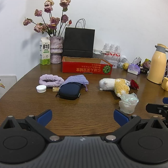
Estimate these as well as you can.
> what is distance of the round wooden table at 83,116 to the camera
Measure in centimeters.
25.6 centimeters
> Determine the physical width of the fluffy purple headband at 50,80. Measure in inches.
2.0 inches
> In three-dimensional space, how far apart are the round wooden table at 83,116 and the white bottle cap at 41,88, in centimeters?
19.6 centimeters
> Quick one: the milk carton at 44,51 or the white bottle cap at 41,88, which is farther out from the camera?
the milk carton
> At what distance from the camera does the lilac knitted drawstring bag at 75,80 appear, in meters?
0.383 meters
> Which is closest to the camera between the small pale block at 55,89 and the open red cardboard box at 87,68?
the small pale block
